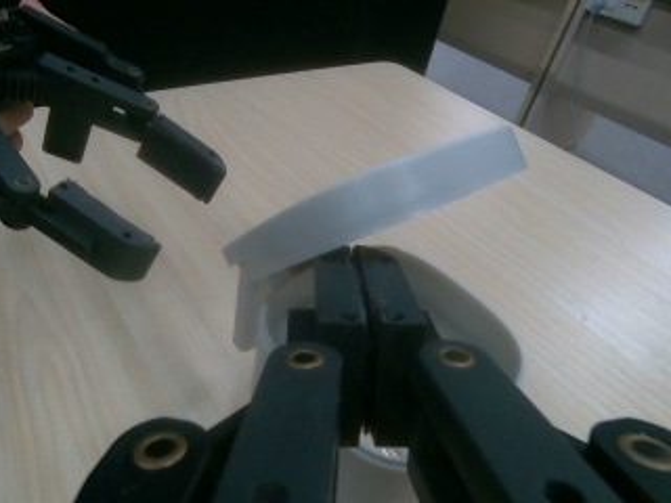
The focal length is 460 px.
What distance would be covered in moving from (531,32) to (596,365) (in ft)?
5.605

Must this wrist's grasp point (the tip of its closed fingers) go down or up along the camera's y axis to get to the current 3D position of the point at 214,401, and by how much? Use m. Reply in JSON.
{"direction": "down", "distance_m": 0.068}

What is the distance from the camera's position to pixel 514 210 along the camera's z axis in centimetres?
41.4

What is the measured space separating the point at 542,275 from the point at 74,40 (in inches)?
13.00

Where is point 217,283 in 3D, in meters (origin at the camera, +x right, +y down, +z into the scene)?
(-0.075, 0.021, 0.284)

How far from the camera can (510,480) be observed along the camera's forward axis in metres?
0.048

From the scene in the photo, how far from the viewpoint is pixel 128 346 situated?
23.9 cm

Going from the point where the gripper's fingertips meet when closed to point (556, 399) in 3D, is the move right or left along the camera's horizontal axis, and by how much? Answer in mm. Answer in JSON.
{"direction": "right", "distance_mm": 122}

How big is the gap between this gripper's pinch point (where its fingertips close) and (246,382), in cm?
14.7

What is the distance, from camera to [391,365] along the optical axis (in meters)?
0.078

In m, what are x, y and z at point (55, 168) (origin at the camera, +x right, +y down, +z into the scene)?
(-0.222, -0.066, 0.347)

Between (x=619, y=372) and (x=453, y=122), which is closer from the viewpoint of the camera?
(x=619, y=372)

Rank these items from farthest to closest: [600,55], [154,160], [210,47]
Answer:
[600,55], [210,47], [154,160]

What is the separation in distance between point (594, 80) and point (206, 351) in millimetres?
1785

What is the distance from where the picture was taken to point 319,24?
105.1 centimetres

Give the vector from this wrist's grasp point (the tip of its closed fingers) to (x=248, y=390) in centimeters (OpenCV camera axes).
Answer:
(-4.7, 6.5, 12.0)

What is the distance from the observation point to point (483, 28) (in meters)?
1.793

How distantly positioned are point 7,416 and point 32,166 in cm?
22.1

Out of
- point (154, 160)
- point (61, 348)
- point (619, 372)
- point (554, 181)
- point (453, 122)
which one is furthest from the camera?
point (453, 122)

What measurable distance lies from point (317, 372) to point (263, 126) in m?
0.418

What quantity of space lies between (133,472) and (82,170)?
359mm

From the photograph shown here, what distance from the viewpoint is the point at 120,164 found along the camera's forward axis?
364mm

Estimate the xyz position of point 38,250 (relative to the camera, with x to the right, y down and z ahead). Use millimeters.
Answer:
(-190, -1, 280)

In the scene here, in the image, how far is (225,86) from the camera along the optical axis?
1.672 ft

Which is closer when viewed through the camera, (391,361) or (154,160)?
(391,361)

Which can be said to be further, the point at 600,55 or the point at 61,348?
the point at 600,55

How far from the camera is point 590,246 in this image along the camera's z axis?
39.1 centimetres
